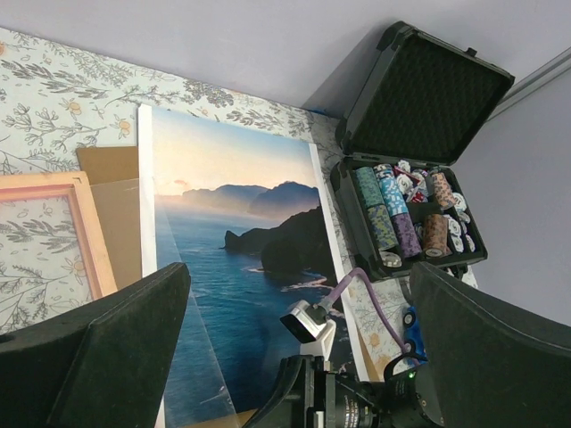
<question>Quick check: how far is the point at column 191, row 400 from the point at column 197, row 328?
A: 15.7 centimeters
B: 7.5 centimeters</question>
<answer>B: 7.5 centimeters</answer>
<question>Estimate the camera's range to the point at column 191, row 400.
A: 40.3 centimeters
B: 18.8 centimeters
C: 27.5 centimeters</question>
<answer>A: 40.3 centimeters</answer>
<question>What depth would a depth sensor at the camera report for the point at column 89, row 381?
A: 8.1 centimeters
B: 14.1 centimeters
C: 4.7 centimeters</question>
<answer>A: 8.1 centimeters</answer>
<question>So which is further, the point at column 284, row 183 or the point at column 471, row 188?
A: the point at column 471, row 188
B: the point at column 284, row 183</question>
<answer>A: the point at column 471, row 188</answer>
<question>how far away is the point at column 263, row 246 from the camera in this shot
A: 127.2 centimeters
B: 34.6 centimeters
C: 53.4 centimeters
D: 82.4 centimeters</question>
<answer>C: 53.4 centimeters</answer>
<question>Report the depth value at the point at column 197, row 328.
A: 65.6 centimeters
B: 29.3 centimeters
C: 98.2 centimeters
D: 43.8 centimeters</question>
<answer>D: 43.8 centimeters</answer>
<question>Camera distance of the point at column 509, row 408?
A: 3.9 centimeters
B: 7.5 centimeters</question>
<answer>B: 7.5 centimeters</answer>
